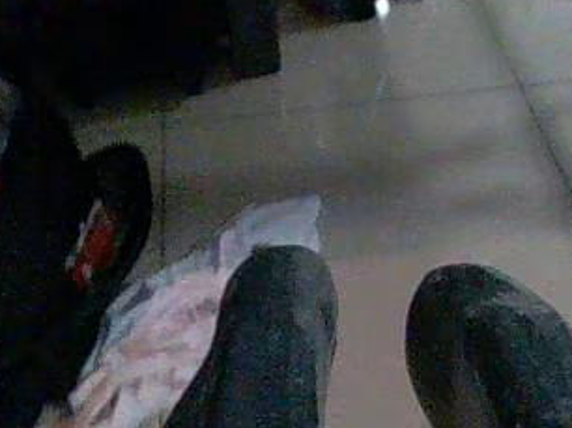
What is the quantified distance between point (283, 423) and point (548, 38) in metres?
1.173

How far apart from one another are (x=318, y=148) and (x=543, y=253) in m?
0.320

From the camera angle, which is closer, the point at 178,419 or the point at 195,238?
the point at 178,419

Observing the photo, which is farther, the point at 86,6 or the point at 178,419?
the point at 86,6

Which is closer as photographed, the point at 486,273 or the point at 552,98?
the point at 486,273

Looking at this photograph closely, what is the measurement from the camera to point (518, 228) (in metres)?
0.906

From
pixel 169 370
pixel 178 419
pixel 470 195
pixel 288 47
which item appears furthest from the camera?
pixel 288 47

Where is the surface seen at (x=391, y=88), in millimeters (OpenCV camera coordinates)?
(152, -177, 1078)

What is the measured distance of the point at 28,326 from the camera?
71.7 cm

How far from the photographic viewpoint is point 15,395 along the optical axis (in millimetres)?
737

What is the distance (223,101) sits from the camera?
1087 mm

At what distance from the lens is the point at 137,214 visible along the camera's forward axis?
853mm

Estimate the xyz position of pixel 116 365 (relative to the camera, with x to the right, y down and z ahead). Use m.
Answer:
(-0.171, 0.154, 0.767)

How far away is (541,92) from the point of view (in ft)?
3.457

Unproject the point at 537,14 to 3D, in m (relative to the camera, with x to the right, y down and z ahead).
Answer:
(0.392, -0.310, 1.169)

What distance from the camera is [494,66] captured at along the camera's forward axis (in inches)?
43.20

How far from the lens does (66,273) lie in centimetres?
76.6

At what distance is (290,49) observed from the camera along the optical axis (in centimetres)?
114.8

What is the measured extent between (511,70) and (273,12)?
352 mm

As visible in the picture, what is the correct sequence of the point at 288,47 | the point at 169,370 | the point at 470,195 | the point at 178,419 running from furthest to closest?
the point at 288,47 > the point at 470,195 > the point at 169,370 > the point at 178,419

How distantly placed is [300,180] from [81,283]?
32.2cm

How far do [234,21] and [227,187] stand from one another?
0.781 ft
